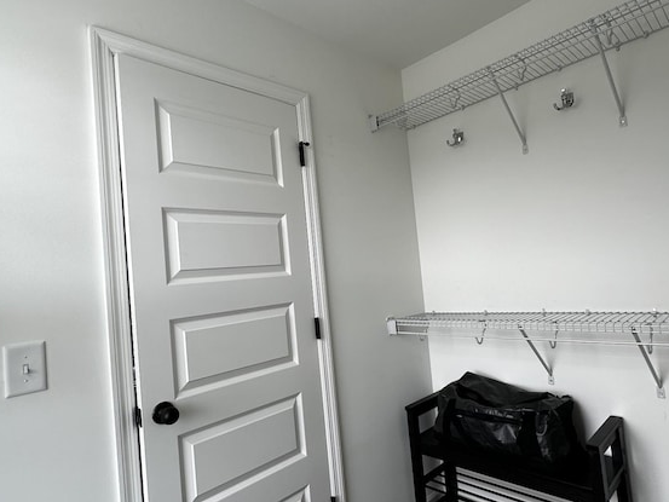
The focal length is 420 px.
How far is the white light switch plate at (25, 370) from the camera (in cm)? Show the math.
Edges: (25, 342), (25, 396)
Real span: about 14.6 cm
Span in the image = 396 - 342 = 54 px
Depth = focal length * real span / span in the image = 420 * 14.6 / 54 = 113.6 cm
